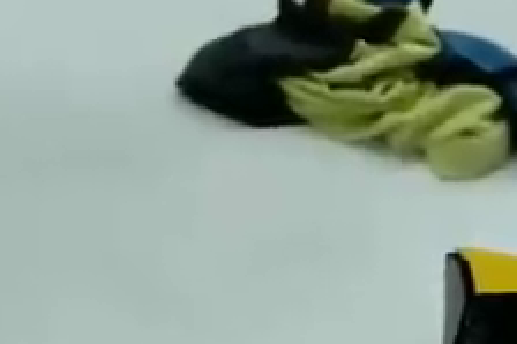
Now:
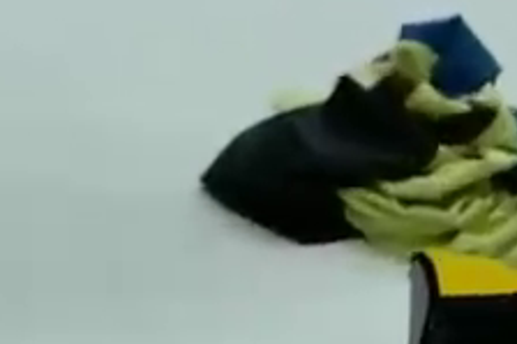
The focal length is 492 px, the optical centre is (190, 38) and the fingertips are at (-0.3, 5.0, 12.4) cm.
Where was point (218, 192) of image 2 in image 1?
[189, 92]
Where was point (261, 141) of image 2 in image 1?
[220, 49]
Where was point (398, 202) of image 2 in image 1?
[327, 86]
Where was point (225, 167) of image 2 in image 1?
[192, 71]
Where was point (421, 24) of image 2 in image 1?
out of view
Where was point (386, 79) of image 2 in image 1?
out of view
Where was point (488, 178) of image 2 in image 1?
[407, 67]
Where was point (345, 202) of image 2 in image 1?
[285, 90]
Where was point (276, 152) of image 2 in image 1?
[229, 55]
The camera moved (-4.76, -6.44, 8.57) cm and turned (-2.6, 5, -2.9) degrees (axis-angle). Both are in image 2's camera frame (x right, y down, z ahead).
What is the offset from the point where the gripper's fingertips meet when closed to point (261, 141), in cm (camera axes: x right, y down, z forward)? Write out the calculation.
Same point in image 1: (220, 49)
Lens distortion: small
With the camera's turn undone = (220, 49) rotated by (2.6, -5, 2.9) degrees = (177, 27)
Disparity in y = 27 - 141 = -114 px
Pixels from centre = 27 - 38 = -11 px
Depth = (focal length * move down - pixels from centre * move ahead) / disparity = (492 * (-6.44) - (-11) * 8.57) / (-114) = (-3168.48 - (-94.27)) / (-114) = -3074.21 / (-114) = 27.0 cm
Right of the camera: about 4.0 cm
Down from the camera: about 5.8 cm
Offset = (right, down, depth) - fingertips = (4.0, 5.8, 27.0) - (-0.3, 5.0, 12.4) = (4.3, 0.8, 14.6) cm
Would closing now pinch that exact spot? no
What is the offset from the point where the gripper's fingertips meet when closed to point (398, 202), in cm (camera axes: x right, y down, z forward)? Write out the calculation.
Same point in image 1: (327, 86)
Lens distortion: too large to triangulate
Estimated depth: about 23.2 cm
Right of the camera: about 10.9 cm
Down from the camera: about 8.6 cm
Offset = (right, down, depth) - fingertips = (10.9, 8.6, 23.2) - (-0.3, 5.0, 12.4) = (11.2, 3.6, 10.8) cm
Would closing now pinch that exact spot? no
